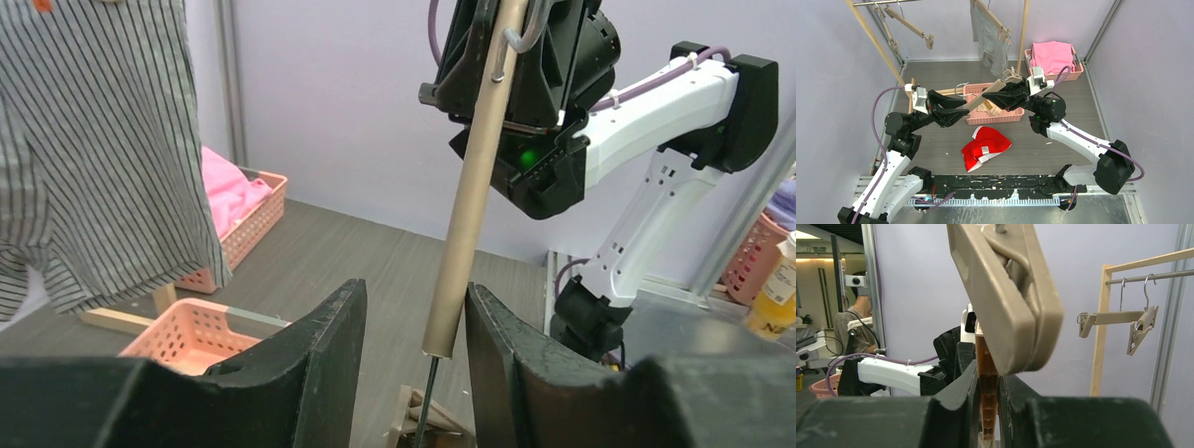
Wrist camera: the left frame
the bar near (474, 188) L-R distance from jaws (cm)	right by 2.1
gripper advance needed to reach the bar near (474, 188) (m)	0.021
